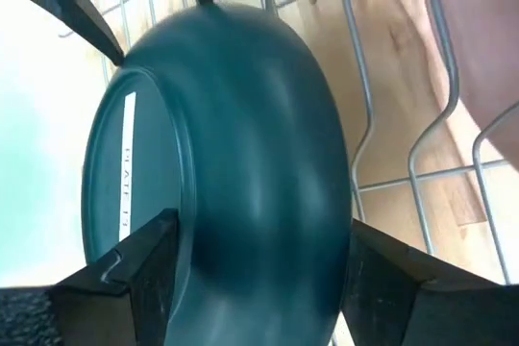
### Move the end effector until it points at the salmon-pink curve at (504, 96) — how far in each direction, sideways and vertical? Report lengths in centimetres.
12.2 centimeters right / 3.6 centimeters up

### how far ahead of the gripper tips is the salmon-pink curve at (504, 96) along its axis
Report lengths in centimetres.
~5.9 centimeters

